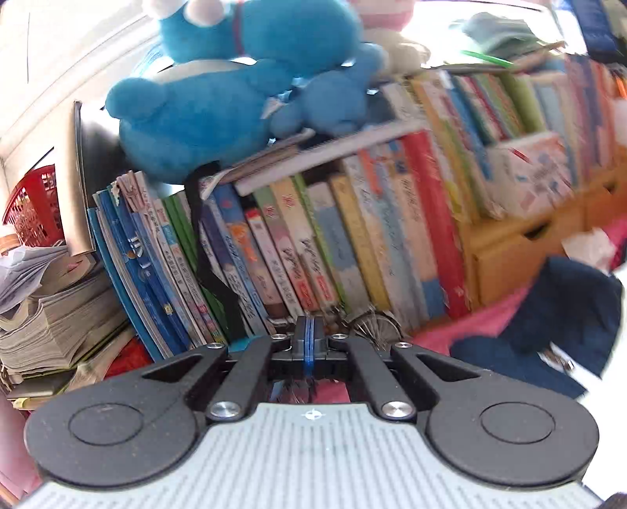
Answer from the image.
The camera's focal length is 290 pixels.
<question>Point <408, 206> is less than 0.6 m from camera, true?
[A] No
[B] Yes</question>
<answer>[B]</answer>
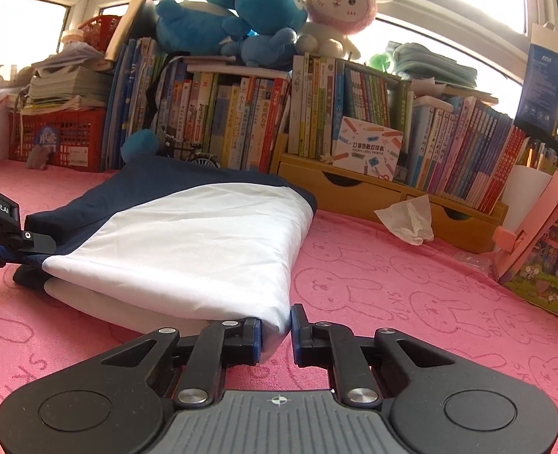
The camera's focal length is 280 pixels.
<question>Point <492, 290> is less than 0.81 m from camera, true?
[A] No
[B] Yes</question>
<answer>[B]</answer>
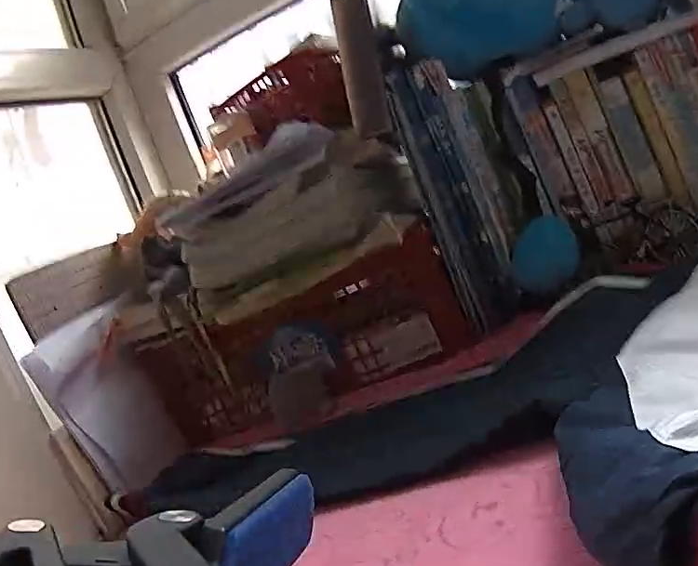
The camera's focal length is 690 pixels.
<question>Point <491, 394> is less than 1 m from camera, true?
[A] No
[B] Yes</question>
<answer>[B]</answer>
